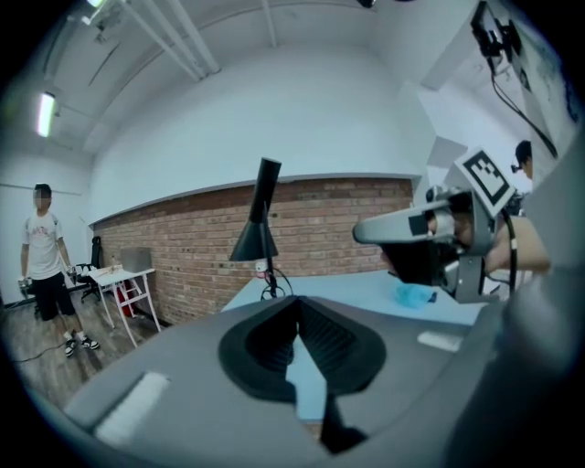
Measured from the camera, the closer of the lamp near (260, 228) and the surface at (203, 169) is the lamp near (260, 228).
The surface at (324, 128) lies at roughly 30.2 in from the camera.
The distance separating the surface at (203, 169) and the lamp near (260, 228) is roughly 35.1 in.
